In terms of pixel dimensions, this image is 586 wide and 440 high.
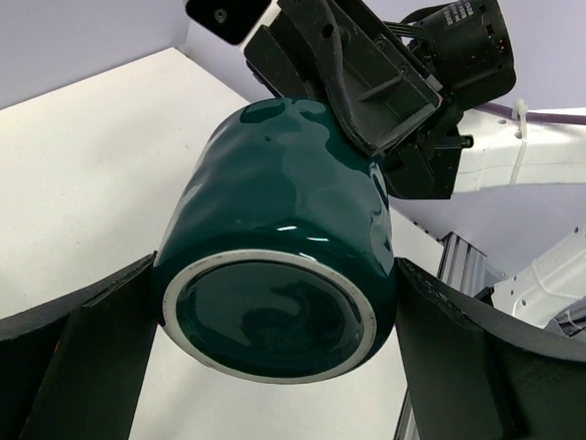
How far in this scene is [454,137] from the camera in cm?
30.4

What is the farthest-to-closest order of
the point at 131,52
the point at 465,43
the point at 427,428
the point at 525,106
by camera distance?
the point at 131,52, the point at 525,106, the point at 465,43, the point at 427,428

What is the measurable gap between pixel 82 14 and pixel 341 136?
586mm

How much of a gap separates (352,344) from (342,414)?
425mm

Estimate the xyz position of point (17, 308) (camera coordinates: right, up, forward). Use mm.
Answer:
(-291, -93, 410)

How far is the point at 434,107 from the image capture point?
0.642 ft

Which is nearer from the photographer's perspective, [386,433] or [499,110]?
[499,110]

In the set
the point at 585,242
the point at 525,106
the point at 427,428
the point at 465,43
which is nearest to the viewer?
the point at 427,428

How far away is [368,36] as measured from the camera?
0.659 feet

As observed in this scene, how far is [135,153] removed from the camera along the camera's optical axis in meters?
0.60

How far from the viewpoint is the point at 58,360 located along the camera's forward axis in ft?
0.27

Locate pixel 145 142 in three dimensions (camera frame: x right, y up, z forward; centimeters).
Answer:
(-23.5, 12.3, 62.2)

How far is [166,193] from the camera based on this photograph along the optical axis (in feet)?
1.91

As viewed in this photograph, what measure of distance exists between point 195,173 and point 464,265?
2.460ft

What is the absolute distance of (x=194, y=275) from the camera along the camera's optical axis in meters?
0.11

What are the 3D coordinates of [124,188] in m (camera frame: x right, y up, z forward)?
(-0.239, 0.044, 0.556)

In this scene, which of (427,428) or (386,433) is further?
(386,433)

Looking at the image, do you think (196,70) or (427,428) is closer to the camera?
(427,428)

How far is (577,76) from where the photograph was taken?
22.61 inches

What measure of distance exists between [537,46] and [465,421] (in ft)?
2.19

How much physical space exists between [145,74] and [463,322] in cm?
76.5

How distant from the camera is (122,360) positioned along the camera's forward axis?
0.11m
